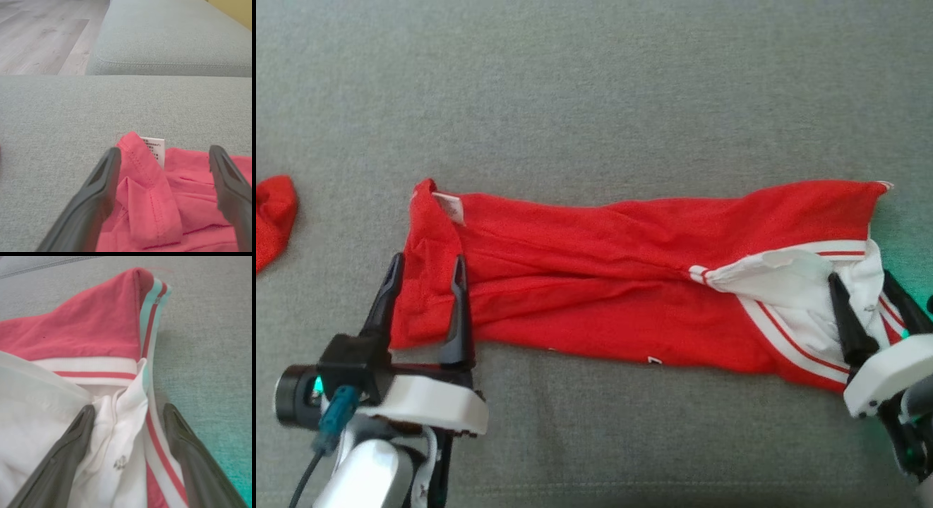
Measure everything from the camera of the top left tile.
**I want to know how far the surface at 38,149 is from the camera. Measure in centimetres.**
24.1

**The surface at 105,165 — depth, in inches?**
3.8

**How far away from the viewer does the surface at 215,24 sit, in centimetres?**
71.0

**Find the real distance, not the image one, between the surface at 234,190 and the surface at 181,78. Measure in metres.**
0.340

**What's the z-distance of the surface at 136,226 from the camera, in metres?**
0.142

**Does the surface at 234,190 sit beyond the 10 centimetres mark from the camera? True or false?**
False

